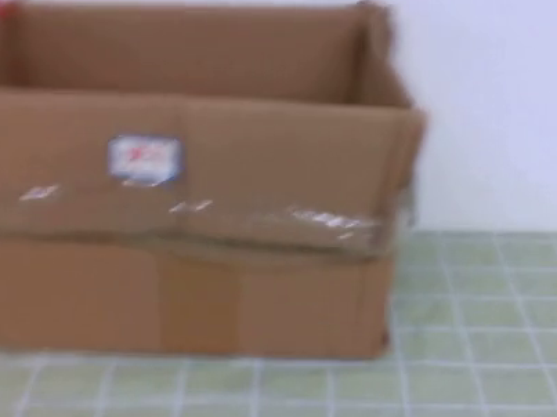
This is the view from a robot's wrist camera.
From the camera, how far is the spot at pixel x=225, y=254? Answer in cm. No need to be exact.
52 centimetres
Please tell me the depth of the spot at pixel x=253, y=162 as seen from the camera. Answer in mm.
482 millimetres
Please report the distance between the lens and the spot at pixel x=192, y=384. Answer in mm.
549 millimetres
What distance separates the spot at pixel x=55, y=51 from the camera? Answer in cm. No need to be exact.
66 centimetres
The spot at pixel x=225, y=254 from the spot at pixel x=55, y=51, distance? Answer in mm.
248 millimetres
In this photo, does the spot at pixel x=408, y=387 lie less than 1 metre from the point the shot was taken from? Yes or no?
Yes
